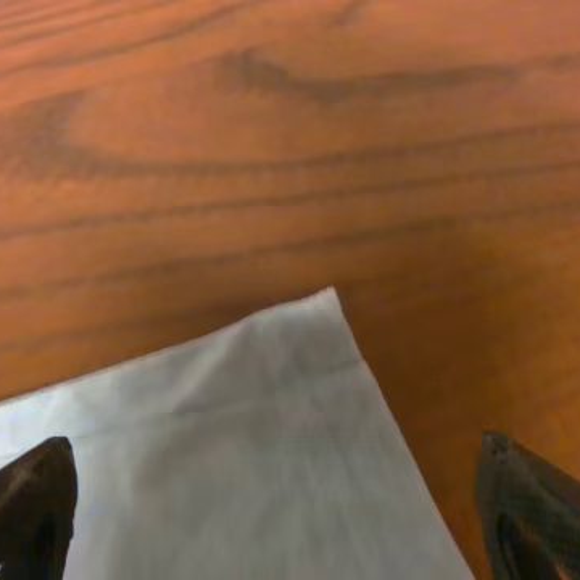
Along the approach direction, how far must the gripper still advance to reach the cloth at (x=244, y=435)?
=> around 30 mm
